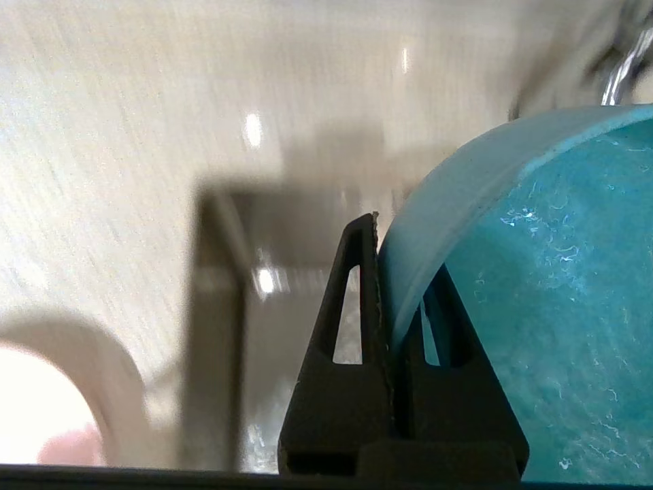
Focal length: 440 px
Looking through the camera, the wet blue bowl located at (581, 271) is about 147 millimetres away.
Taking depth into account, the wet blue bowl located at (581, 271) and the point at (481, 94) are 244 millimetres apart.
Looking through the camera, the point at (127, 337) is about 258 millimetres away.
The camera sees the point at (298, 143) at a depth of 315 millimetres.
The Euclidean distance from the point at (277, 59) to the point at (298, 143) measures 73 millimetres.
